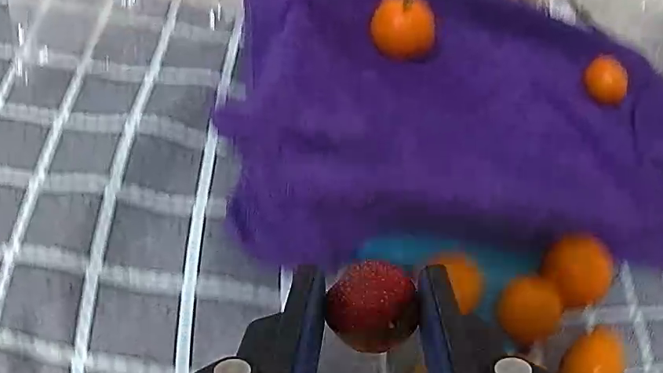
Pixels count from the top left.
What's the distance from my viewpoint to the small red fruit @ (370,304)?
11.5cm
For a two-finger grasp, how wide is the small red fruit @ (370,304)?
2.4cm
Which has the larger distance to the camera, the purple towel @ (484,140) or the orange @ (593,364)?
the purple towel
